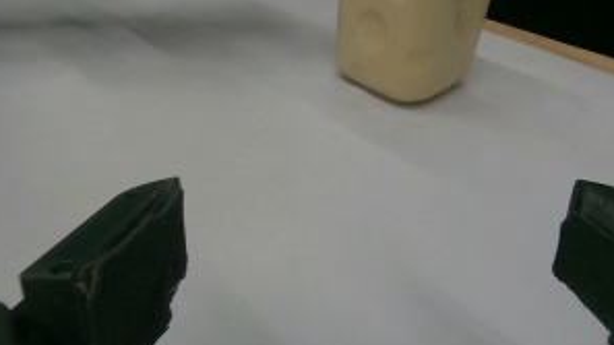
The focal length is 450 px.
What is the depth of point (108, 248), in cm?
6.7
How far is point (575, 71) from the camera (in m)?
0.383
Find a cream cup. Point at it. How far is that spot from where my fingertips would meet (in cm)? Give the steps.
Where the fingertips would meet: at (361, 203), depth ≈ 11.2 cm
Cream cup: at (418, 9), depth ≈ 26.9 cm
Ahead = object depth - fingertip depth = 26.9 - 11.2 = 15.7 cm
Right of the fingertips ≈ 4.7 cm
Down from the fingertips ≈ -10.7 cm
Total distance = √(ahead² + right² + down²) = √(15.7² + 4.7² + (-10.7)²) = 19.6 cm
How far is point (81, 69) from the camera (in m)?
0.334
